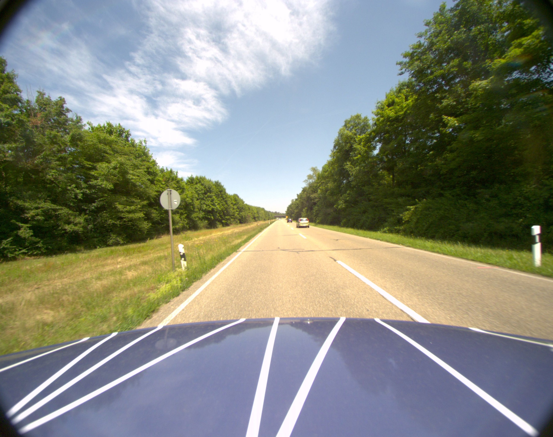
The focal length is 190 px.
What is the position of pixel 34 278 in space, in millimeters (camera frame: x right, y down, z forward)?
(-9356, 2217, 7480)

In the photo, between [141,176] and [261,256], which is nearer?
[261,256]

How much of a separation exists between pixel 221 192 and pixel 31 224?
156ft

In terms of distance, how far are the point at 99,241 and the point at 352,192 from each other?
28.5 meters

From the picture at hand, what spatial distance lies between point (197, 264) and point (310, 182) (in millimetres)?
48645

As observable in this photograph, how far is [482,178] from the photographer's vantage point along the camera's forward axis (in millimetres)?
11804

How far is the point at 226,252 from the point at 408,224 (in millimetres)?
14404

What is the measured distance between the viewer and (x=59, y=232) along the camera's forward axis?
608 inches

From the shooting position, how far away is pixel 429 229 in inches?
493

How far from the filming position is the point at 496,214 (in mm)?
9106

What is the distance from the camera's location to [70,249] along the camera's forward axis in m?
15.6

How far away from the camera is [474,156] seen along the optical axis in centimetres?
1080

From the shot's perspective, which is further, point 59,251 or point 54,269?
point 59,251

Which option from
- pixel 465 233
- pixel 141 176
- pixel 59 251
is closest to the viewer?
pixel 465 233

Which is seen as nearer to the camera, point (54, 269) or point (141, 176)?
point (54, 269)

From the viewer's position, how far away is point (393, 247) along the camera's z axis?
9.88 metres

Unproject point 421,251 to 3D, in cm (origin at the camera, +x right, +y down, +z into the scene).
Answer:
(619, 131, 834)

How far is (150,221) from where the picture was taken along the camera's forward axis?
25.2 meters

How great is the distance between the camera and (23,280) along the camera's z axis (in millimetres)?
7590

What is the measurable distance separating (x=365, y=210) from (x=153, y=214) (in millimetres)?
25636

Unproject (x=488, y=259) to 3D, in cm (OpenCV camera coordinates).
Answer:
(652, 120, 600)

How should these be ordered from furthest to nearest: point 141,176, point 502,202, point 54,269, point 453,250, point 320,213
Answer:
1. point 320,213
2. point 141,176
3. point 502,202
4. point 54,269
5. point 453,250

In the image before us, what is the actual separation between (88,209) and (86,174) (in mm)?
4220
